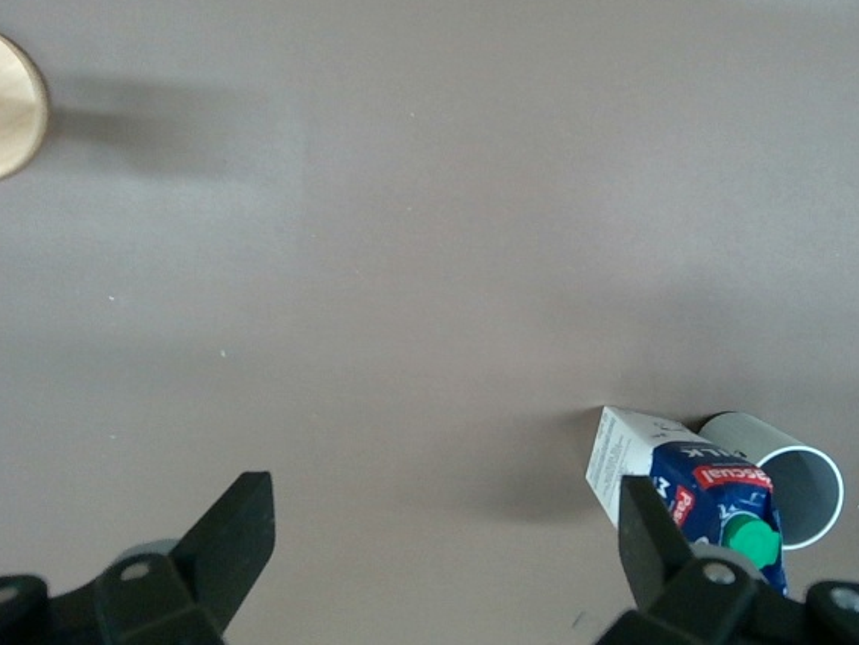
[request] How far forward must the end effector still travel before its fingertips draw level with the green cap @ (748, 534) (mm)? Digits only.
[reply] 170
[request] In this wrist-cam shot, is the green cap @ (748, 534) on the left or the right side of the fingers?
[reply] right
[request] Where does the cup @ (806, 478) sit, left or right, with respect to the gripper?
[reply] right
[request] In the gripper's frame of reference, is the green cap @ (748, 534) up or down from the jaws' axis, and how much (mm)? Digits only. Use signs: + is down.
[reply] 98
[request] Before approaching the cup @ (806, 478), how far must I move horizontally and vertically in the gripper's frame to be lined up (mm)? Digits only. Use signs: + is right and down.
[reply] (278, 124)
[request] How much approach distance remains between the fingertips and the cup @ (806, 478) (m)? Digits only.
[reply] 0.31
